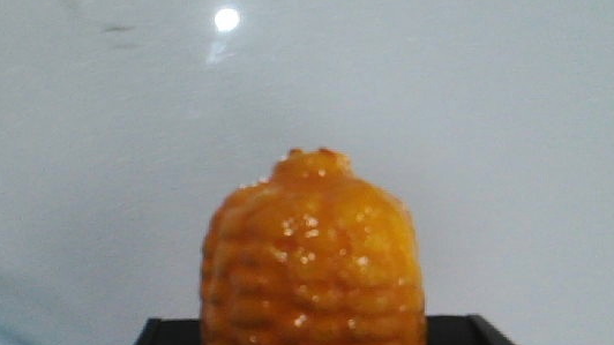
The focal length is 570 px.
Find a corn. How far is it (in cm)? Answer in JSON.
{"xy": [313, 307], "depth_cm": 8.9}
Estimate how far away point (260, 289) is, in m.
0.091
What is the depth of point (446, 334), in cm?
10.6
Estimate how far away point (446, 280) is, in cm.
21.4
